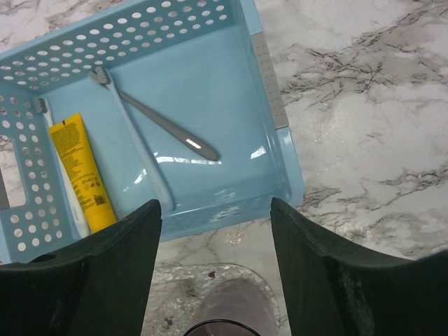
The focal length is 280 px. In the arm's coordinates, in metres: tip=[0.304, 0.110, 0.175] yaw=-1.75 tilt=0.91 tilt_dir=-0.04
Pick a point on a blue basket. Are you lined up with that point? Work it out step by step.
Blue basket: at (276, 105)
Spot straight below the gripper: (247, 191)
Error right in the picture ≈ 0.034 m
Error up in the picture ≈ 0.071 m
Picture right, in the arm's axes = (cos(yaw), sin(yaw)) = (cos(-1.75), sin(-1.75)) = (-0.178, -0.984)
Picture up, in the arm's axes = (-sin(yaw), cos(yaw)) = (0.984, -0.178)
Move = error right · picture right + error up · picture up = 0.034 · (-0.178, -0.984) + 0.071 · (0.984, -0.178) = (0.064, -0.046) m
New position = tip + move = (0.304, 0.110) + (0.064, -0.046) = (0.368, 0.064) m
Length of the move = √(0.064² + (-0.046)²) = 0.079 m
Lined up (within 0.02 m)? 0.079 ≥ 0.02, so no
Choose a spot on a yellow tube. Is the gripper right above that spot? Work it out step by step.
Yellow tube: at (80, 171)
Spot straight below the gripper: (247, 191)
Error right in the picture ≈ -0.188 m
Error up in the picture ≈ 0.024 m
Picture right, in the arm's axes = (cos(yaw), sin(yaw)) = (cos(-1.75), sin(-1.75)) = (-0.178, -0.984)
Picture up, in the arm's axes = (-sin(yaw), cos(yaw)) = (0.984, -0.178)
Move = error right · picture right + error up · picture up = -0.188 · (-0.178, -0.984) + 0.024 · (0.984, -0.178) = (0.057, 0.181) m
New position = tip + move = (0.304, 0.110) + (0.057, 0.181) = (0.361, 0.291) m
Length of the move = √(0.057² + 0.181²) = 0.190 m
Lined up (within 0.02 m)? 0.190 ≥ 0.02, so no
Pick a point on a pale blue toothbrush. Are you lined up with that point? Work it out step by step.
Pale blue toothbrush: at (141, 150)
Spot straight below the gripper: (247, 191)
Error right in the picture ≈ -0.122 m
Error up in the picture ≈ 0.048 m
Picture right, in the arm's axes = (cos(yaw), sin(yaw)) = (cos(-1.75), sin(-1.75)) = (-0.178, -0.984)
Picture up, in the arm's axes = (-sin(yaw), cos(yaw)) = (0.984, -0.178)
Move = error right · picture right + error up · picture up = -0.122 · (-0.178, -0.984) + 0.048 · (0.984, -0.178) = (0.069, 0.112) m
New position = tip + move = (0.304, 0.110) + (0.069, 0.112) = (0.373, 0.222) m
Length of the move = √(0.069² + 0.112²) = 0.132 m
Lined up (within 0.02 m)? 0.132 ≥ 0.02, so no
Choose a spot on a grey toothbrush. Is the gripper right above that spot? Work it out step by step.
Grey toothbrush: at (164, 126)
Spot straight below the gripper: (247, 191)
Error right in the picture ≈ -0.090 m
Error up in the picture ≈ 0.074 m
Picture right, in the arm's axes = (cos(yaw), sin(yaw)) = (cos(-1.75), sin(-1.75)) = (-0.178, -0.984)
Picture up, in the arm's axes = (-sin(yaw), cos(yaw)) = (0.984, -0.178)
Move = error right · picture right + error up · picture up = -0.090 · (-0.178, -0.984) + 0.074 · (0.984, -0.178) = (0.089, 0.075) m
New position = tip + move = (0.304, 0.110) + (0.089, 0.075) = (0.393, 0.185) m
Length of the move = √(0.089² + 0.075²) = 0.116 m
Lined up (within 0.02 m)? 0.116 ≥ 0.02, so no
